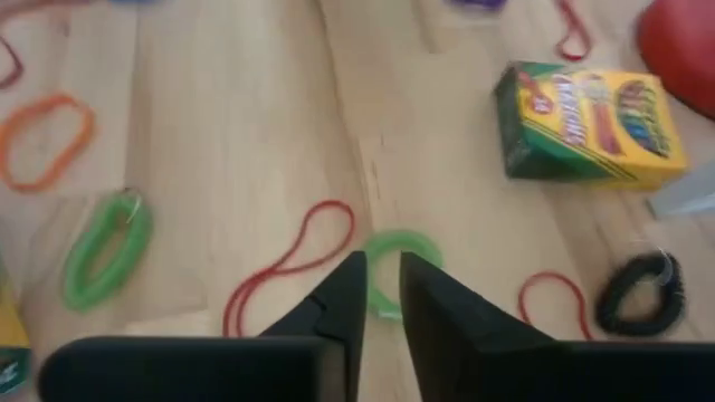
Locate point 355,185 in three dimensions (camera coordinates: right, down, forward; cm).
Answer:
(0.1, -1.0, 21.9)

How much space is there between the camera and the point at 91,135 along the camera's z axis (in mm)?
225

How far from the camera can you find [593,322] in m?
0.192

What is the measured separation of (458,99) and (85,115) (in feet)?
0.809

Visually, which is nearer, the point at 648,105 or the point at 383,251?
the point at 383,251

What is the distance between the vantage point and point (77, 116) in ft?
0.754

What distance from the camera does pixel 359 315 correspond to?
71 mm

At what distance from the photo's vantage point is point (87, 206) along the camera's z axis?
0.674 ft

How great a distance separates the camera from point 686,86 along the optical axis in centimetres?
25.5

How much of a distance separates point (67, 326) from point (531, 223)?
25.5cm

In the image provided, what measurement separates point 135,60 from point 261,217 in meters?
0.153

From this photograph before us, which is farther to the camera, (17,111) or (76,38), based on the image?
(76,38)

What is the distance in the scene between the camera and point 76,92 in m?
0.238

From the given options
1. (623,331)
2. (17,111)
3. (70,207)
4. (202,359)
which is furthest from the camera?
(17,111)

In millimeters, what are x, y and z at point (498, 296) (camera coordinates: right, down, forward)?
(78, 51, 196)

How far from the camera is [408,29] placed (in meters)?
0.278

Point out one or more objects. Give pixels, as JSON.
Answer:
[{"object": "red band", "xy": [293, 266]}]

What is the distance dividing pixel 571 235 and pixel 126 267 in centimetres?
25.1
